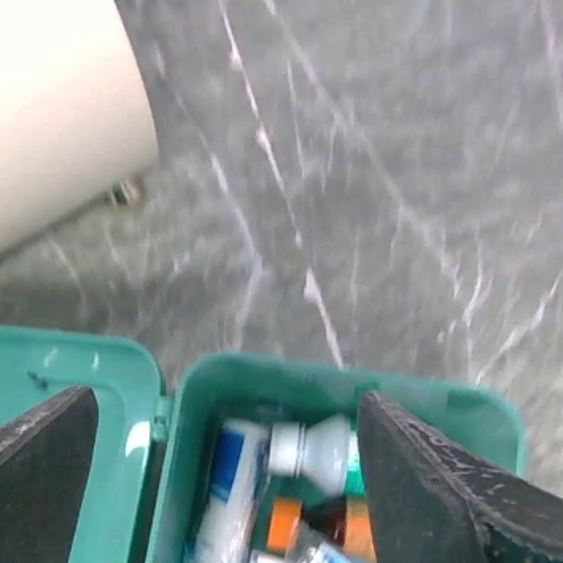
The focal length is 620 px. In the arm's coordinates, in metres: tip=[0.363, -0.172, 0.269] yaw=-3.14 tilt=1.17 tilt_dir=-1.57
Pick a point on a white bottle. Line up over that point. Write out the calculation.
White bottle: at (242, 441)
Going straight down, the gripper lands at: (258, 476)
Offset right in the image ≈ -0.009 m
Offset up in the image ≈ 0.020 m
Image right, in the arm's axes = (cos(yaw), sin(yaw)) = (cos(-3.14), sin(-3.14)) = (-1.000, -0.002)
Image up, in the arm's axes = (-sin(yaw), cos(yaw)) = (0.002, -1.000)
Move = offset right × image right + offset up × image up = -0.009 × (-1.000, -0.002) + 0.020 × (0.002, -1.000) = (0.009, -0.020) m
Target = tip + move = (0.363, -0.172) + (0.009, -0.020) = (0.372, -0.192) m
Distance to move = √(0.009² + (-0.020)²) = 0.022 m
Lined up before the move (within 0.02 m)? 0.022 ≥ 0.02, so no
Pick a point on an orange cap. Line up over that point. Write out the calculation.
Orange cap: at (285, 517)
Going straight down, the gripper lands at: (258, 476)
Offset right in the image ≈ 0.015 m
Offset up in the image ≈ -0.022 m
Image right, in the arm's axes = (cos(yaw), sin(yaw)) = (cos(-3.14), sin(-3.14)) = (-1.000, -0.002)
Image up, in the arm's axes = (-sin(yaw), cos(yaw)) = (0.002, -1.000)
Move = offset right × image right + offset up × image up = 0.015 × (-1.000, -0.002) + (-0.022) × (0.002, -1.000) = (-0.015, 0.022) m
Target = tip + move = (0.363, -0.172) + (-0.015, 0.022) = (0.348, -0.150) m
Distance to move = √((-0.015)² + 0.022²) = 0.027 m
Lined up before the move (within 0.02 m)? 0.027 ≥ 0.02, so no
